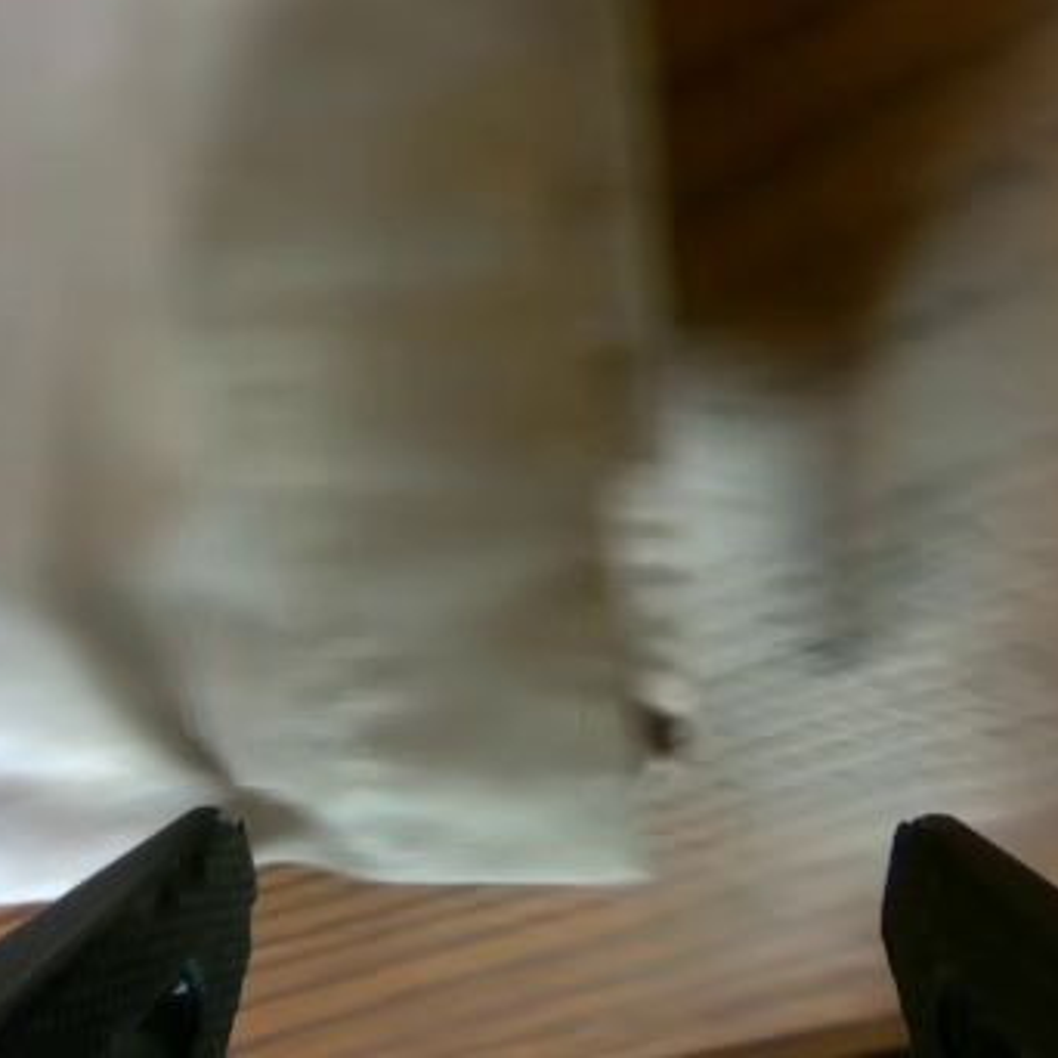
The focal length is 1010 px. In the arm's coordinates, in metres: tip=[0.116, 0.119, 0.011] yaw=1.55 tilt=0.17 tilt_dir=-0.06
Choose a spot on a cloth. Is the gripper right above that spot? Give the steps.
Cloth: at (119, 283)
Where the gripper would land: (564, 865)
Error right in the picture ≈ -0.037 m
Error up in the picture ≈ 0.051 m
Picture right, in the arm's axes = (cos(yaw), sin(yaw)) = (cos(1.55), sin(1.55)) = (0.021, 1.000)
Picture up, in the arm's axes = (-sin(yaw), cos(yaw)) = (-1.000, 0.021)
Move = error right · picture right + error up · picture up = -0.037 · (0.021, 1.000) + 0.051 · (-1.000, 0.021) = (-0.052, -0.036) m
Target = tip + move = (0.116, 0.119) + (-0.052, -0.036) = (0.064, 0.083) m
Length of the move = √((-0.052)² + (-0.036)²) = 0.063 m
Lined up (within 0.02 m)? 0.063 ≥ 0.02, so no
